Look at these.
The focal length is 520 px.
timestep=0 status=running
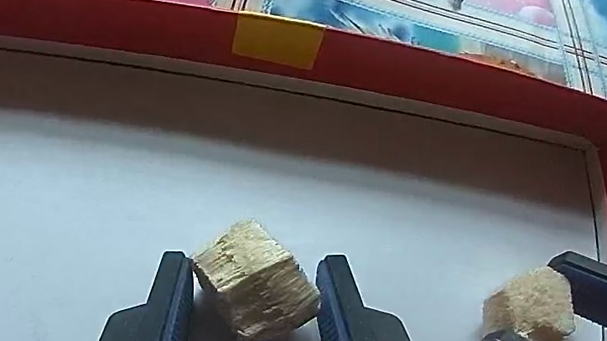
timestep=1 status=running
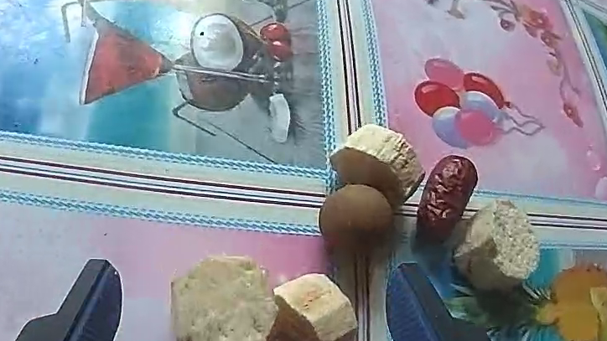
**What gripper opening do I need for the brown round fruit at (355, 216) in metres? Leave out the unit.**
0.021

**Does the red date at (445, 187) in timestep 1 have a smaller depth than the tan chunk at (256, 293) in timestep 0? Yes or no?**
no

